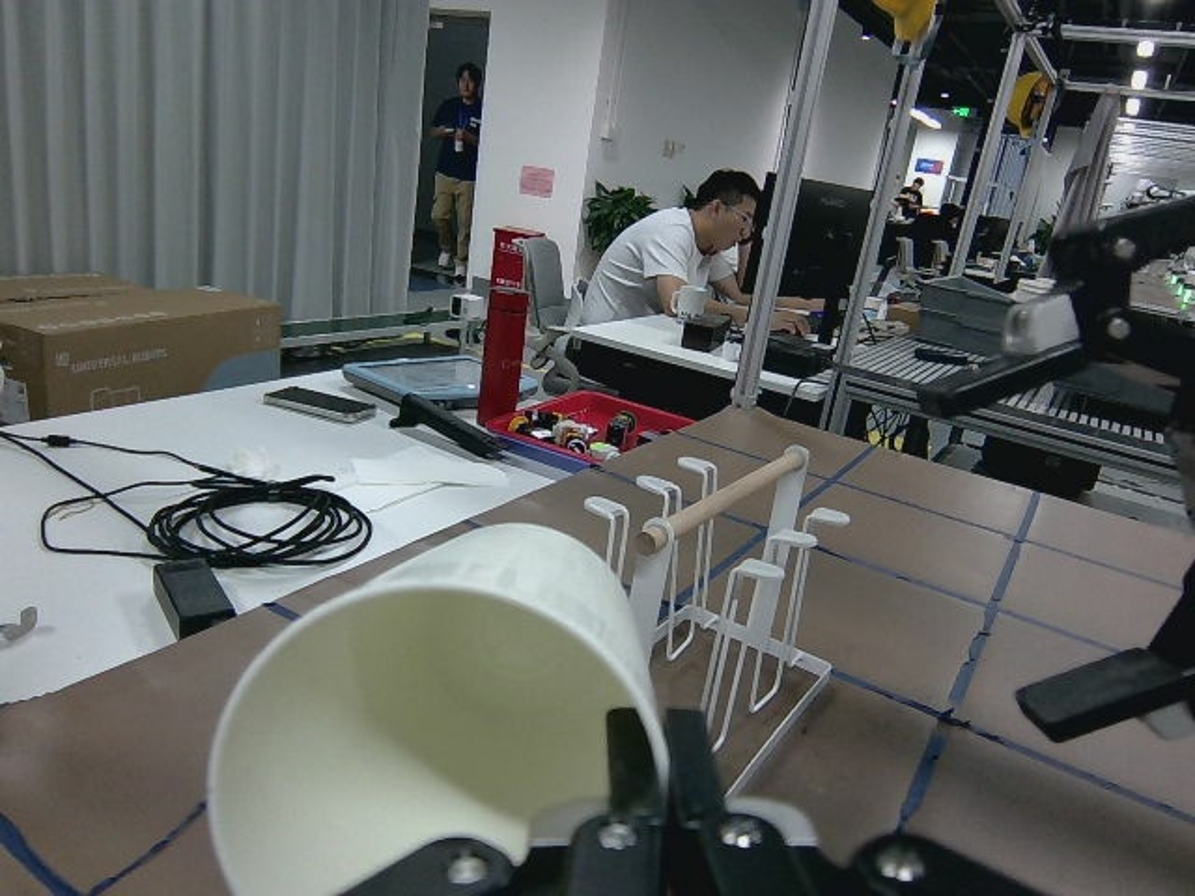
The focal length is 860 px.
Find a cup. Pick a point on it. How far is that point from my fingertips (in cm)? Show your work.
Where the fingertips would meet: pixel (669, 761), depth: about 16.0 cm
Cup: pixel (430, 708), depth: about 20.5 cm
Ahead = object depth - fingertip depth = 20.5 - 16.0 = 4.5 cm
Right of the fingertips: about -5.3 cm
Down from the fingertips: about 0.4 cm
Straight-line distance = sqrt(ahead^2 + right^2 + down^2) = sqrt(4.5^2 + (-5.3)^2 + 0.4^2) = 7.0 cm
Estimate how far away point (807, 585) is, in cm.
84.7
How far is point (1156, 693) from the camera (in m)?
0.23
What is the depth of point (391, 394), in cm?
142.1
